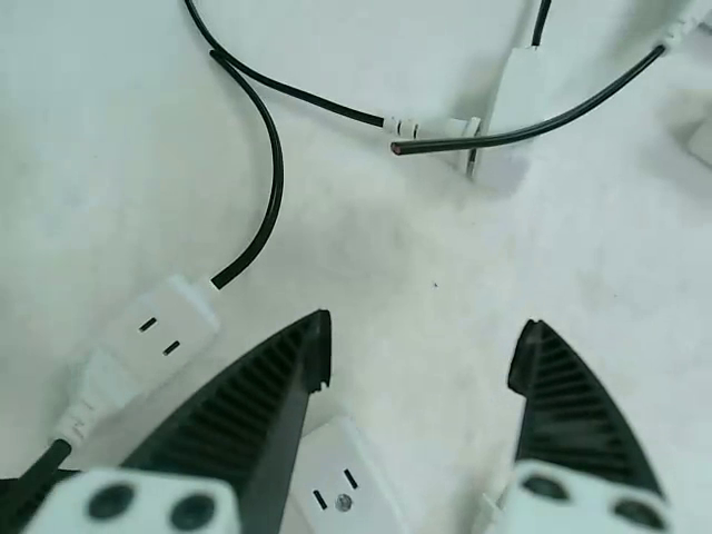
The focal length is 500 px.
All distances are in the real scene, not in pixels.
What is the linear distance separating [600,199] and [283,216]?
0.131 m

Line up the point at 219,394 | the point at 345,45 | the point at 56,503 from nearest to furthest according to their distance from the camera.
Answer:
the point at 56,503, the point at 219,394, the point at 345,45

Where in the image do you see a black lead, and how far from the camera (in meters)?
[277, 168], 0.216 meters

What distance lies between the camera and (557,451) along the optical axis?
0.280ft

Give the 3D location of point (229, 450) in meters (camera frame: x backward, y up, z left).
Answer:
(-0.086, -0.031, 0.024)

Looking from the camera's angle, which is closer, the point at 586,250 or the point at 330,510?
the point at 330,510

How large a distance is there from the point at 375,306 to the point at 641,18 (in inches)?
6.92

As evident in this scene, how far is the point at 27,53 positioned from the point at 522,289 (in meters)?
0.255

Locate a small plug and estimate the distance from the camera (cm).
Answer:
(427, 124), 21.4 cm

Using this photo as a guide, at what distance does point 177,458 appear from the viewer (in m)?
0.083

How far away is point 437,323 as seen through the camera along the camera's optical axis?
0.197 meters

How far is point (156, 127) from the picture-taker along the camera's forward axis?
22.7cm

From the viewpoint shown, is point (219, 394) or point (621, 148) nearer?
point (219, 394)

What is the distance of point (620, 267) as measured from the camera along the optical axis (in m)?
0.198

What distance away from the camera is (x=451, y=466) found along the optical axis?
7.26 inches

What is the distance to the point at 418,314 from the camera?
0.199 m

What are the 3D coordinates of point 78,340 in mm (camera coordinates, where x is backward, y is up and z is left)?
(-204, -30, 117)

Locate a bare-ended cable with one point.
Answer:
(512, 137)

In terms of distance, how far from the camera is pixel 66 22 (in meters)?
0.244
